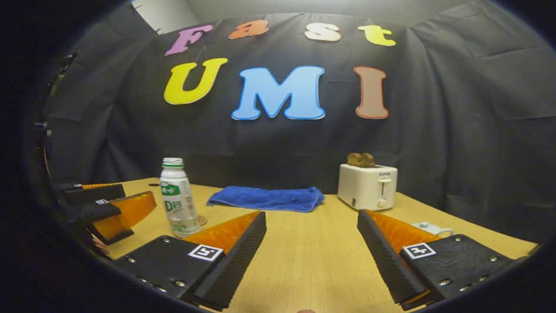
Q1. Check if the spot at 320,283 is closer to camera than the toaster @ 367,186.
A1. Yes

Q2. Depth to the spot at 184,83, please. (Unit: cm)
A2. Approx. 69.8 centimeters

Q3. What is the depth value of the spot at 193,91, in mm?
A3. Approx. 718 millimeters

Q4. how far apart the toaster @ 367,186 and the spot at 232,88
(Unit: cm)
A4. Approx. 67.1 centimeters

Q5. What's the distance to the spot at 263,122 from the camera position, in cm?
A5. Approx. 67.4 centimeters

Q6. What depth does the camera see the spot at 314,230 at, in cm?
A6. Approx. 33.1 centimeters

